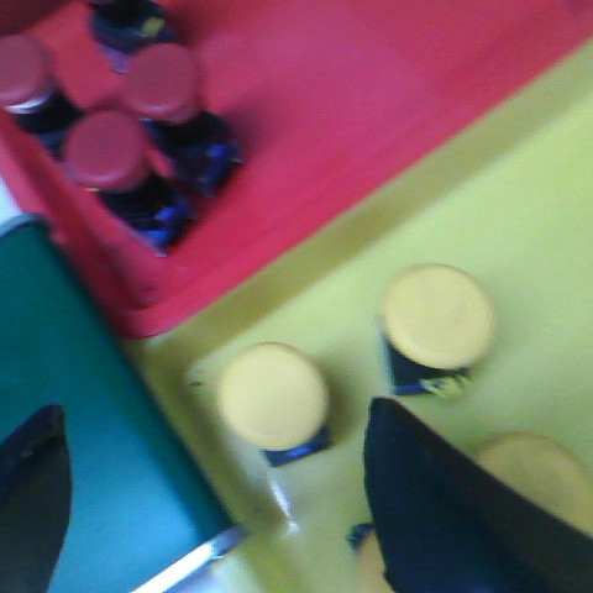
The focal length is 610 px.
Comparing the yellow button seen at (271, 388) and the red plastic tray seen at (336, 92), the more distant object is the red plastic tray.
